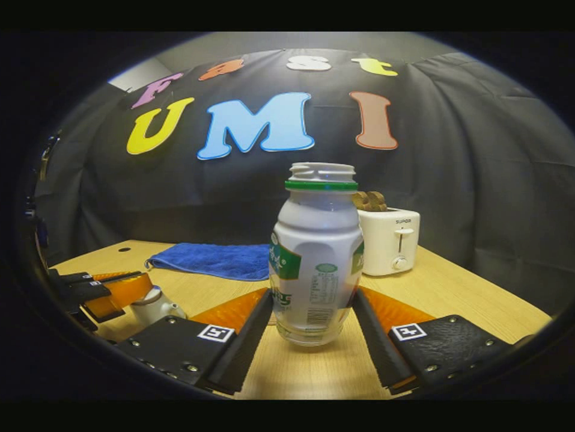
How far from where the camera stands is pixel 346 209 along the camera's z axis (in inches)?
3.88

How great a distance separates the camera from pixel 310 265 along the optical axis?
9.6cm

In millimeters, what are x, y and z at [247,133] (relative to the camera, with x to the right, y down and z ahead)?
(-119, -275, 470)

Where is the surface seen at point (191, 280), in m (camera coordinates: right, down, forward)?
(-0.200, 0.144, 0.311)

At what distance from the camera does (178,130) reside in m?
0.47

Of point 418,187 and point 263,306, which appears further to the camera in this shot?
point 418,187

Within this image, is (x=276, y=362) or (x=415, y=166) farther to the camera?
(x=415, y=166)

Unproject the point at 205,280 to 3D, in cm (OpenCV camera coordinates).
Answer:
(-16.8, 14.1, 31.7)

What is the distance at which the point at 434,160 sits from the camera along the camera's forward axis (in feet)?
1.44

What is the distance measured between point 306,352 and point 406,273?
10.46 inches

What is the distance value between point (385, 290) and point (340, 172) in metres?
0.26

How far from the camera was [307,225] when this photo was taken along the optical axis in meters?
0.10

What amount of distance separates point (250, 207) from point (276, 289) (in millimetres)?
434

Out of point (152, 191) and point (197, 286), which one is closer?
point (197, 286)

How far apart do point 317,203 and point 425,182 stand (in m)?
0.59

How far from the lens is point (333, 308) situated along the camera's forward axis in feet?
0.34

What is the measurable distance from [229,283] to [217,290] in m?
0.03

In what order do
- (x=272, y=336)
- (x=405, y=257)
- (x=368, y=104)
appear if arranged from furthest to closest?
(x=368, y=104) > (x=405, y=257) > (x=272, y=336)

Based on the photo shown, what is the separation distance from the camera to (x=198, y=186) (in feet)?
1.71

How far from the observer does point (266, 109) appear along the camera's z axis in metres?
0.45

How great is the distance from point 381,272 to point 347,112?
0.51m

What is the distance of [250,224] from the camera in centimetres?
53.9

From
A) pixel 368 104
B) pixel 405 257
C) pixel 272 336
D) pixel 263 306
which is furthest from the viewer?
pixel 368 104
